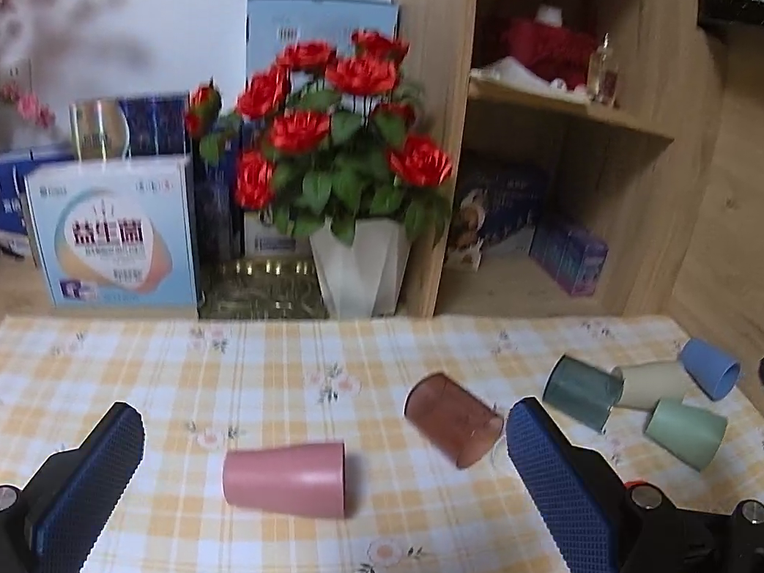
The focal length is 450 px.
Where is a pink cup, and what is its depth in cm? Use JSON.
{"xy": [294, 479], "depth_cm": 34.7}
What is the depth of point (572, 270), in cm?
80.2
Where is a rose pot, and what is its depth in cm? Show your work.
Pixel: (360, 278)
Endpoints: (318, 276), (406, 263)
Apparent span = √((406 − 318)² + (276 − 263)²) = 89 px
Physical span ≈ 13.2 cm
Depth = focal length × physical span / apparent span = 450 × 13.2 / 89 = 66.7 cm
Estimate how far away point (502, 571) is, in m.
0.314
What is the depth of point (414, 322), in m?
0.652
